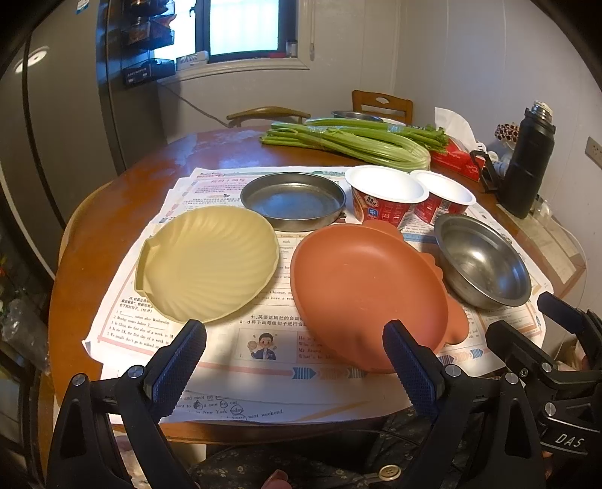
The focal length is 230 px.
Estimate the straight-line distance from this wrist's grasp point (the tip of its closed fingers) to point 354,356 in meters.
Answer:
0.055

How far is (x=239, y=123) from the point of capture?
122.0 centimetres

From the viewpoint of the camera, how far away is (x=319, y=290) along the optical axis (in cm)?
19.8

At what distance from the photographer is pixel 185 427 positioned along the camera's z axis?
11.3cm

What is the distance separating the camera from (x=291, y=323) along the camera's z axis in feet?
0.599

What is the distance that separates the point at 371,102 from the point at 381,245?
1289mm

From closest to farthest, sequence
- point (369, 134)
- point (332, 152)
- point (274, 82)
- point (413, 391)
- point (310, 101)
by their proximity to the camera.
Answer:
point (413, 391)
point (369, 134)
point (332, 152)
point (274, 82)
point (310, 101)

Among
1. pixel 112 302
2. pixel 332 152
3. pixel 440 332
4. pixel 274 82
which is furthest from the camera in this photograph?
pixel 274 82

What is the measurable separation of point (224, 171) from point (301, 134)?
0.696ft

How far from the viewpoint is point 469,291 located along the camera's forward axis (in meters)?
0.172

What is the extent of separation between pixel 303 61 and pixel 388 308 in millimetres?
1475

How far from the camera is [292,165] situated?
42.0cm

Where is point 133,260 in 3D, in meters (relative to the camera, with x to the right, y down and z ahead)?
(-0.192, 0.004, 0.223)

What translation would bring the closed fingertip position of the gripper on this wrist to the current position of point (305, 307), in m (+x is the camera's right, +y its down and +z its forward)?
(0.007, 0.003, 0.041)

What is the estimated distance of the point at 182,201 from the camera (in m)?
0.319

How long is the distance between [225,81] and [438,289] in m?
1.463

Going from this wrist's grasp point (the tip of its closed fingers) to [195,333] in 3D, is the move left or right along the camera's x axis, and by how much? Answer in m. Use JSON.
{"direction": "left", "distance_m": 0.045}

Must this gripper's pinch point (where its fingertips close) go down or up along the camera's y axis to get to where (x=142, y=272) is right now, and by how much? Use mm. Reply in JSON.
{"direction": "up", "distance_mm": 21}

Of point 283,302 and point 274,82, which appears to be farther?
point 274,82

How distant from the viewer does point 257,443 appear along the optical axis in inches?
4.53

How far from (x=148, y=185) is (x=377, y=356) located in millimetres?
467

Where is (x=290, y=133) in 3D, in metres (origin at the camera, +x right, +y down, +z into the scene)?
(-0.015, -0.296, 0.499)

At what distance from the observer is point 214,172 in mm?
396

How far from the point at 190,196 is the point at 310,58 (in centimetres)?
131.8

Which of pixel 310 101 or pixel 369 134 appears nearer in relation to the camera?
pixel 369 134

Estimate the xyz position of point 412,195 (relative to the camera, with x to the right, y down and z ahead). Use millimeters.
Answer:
(150, -81, 267)

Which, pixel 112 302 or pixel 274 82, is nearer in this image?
pixel 112 302
